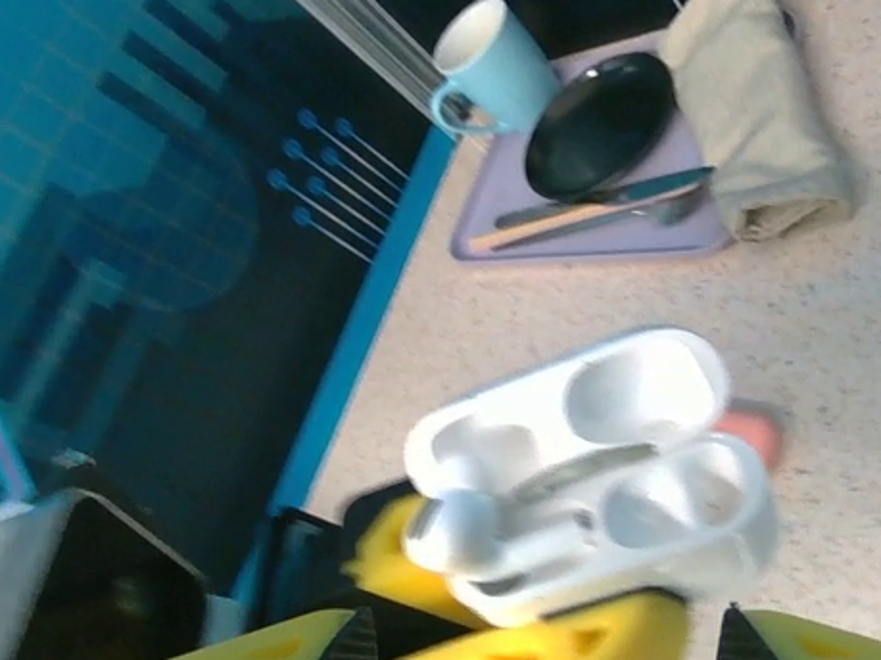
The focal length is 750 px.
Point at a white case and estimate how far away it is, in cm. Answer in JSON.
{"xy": [678, 518], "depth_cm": 13.0}
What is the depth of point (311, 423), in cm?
77.3
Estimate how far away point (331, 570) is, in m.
0.166
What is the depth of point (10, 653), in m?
0.107
